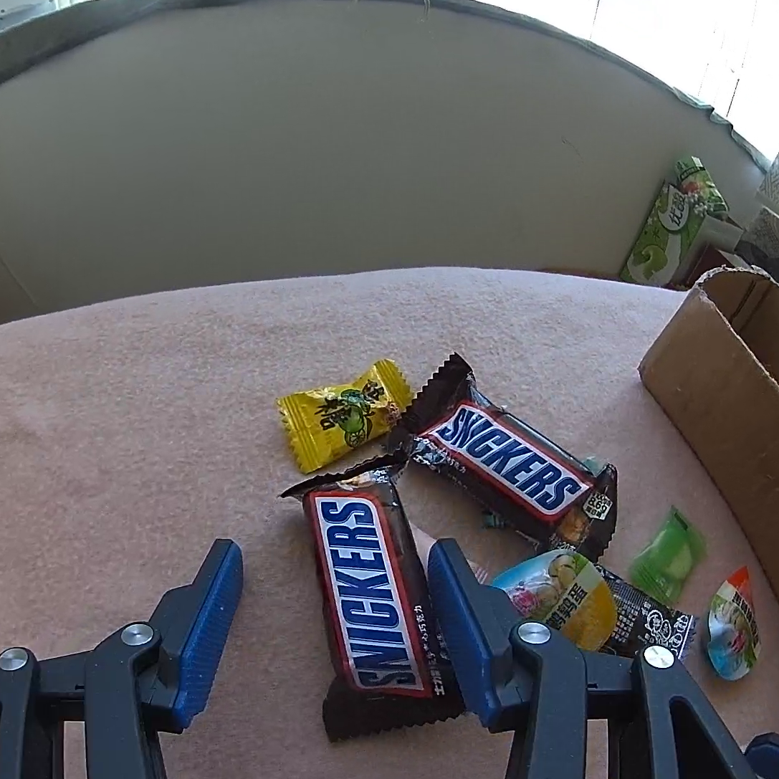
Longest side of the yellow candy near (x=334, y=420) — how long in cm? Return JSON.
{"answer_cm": 4.6}
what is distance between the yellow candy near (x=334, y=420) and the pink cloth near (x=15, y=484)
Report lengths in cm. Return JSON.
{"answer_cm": 12.1}
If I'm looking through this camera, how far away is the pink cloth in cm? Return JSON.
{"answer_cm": 13.0}
